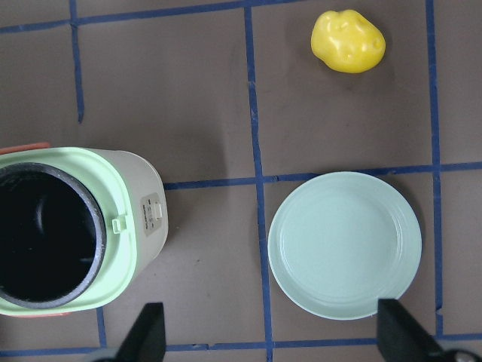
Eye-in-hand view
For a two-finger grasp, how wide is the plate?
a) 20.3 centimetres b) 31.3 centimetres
a) 20.3 centimetres
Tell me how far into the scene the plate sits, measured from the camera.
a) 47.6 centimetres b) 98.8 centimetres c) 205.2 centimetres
a) 47.6 centimetres
